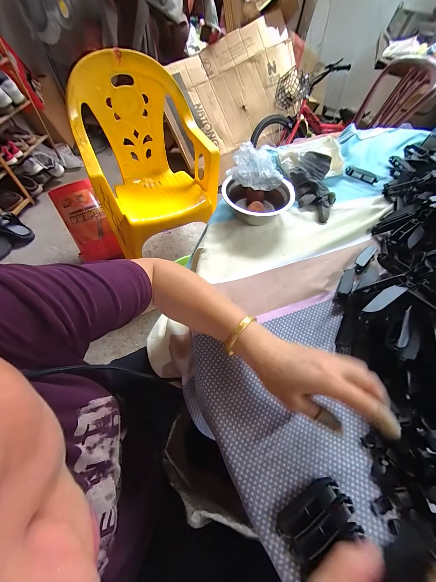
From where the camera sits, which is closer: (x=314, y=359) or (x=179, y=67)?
(x=314, y=359)

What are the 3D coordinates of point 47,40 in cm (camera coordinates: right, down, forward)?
(-125.0, -183.3, 160.9)

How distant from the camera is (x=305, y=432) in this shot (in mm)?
265

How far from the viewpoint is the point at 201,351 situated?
0.308 metres

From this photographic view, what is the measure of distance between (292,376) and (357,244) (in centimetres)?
33.7

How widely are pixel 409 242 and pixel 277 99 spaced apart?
2.063 meters

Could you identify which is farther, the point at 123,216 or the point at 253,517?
the point at 123,216

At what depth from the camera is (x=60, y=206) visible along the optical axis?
109.2 cm

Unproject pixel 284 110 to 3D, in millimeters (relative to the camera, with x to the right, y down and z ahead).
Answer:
(557, -1517, 1843)

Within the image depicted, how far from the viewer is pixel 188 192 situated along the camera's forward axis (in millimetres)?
1172

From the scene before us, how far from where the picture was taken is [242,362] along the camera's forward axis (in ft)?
0.986

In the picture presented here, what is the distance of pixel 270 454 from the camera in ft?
0.824

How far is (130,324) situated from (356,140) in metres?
1.178

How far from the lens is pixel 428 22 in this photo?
4.709 ft

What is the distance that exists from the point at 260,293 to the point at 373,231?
28.9 cm

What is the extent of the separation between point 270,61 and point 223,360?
2.434 m

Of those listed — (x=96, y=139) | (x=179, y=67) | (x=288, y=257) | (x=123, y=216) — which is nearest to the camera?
(x=288, y=257)

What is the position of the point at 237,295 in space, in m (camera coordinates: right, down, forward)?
(0.031, 0.007, 0.345)

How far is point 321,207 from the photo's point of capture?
452 millimetres

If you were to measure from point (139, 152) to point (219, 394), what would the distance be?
4.518ft

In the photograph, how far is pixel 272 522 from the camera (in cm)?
22.4

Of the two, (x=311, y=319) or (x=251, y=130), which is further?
(x=251, y=130)

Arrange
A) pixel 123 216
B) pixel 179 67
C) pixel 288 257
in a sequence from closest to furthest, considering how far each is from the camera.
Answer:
1. pixel 288 257
2. pixel 123 216
3. pixel 179 67
